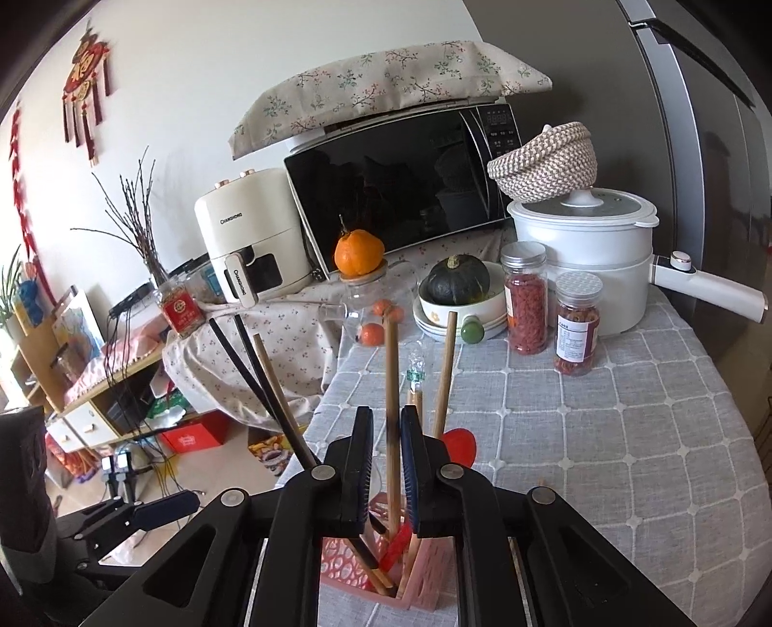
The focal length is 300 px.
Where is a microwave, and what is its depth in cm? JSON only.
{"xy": [406, 177], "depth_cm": 47.7}
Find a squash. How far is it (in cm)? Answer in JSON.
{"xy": [459, 279], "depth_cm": 41.7}
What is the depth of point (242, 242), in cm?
53.7
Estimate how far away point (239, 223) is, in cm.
51.8
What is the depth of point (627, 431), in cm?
22.9
